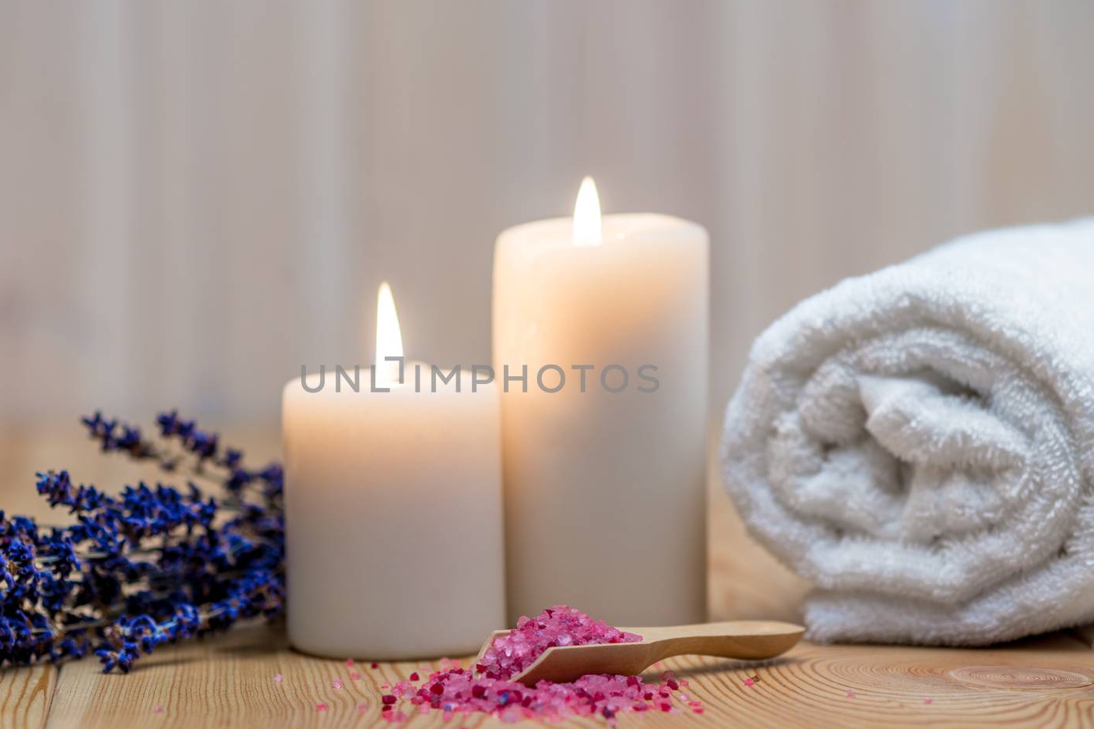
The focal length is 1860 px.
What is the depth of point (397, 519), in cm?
59.3
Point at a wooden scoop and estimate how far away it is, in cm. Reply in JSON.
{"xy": [659, 647], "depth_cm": 55.8}
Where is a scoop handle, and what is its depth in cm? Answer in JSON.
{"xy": [723, 639], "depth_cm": 57.6}
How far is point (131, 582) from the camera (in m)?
0.61
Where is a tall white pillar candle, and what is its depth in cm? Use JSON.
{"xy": [602, 414], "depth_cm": 61.2}
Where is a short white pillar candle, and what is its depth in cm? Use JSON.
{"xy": [392, 511], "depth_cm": 59.3}
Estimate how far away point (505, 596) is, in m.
0.63
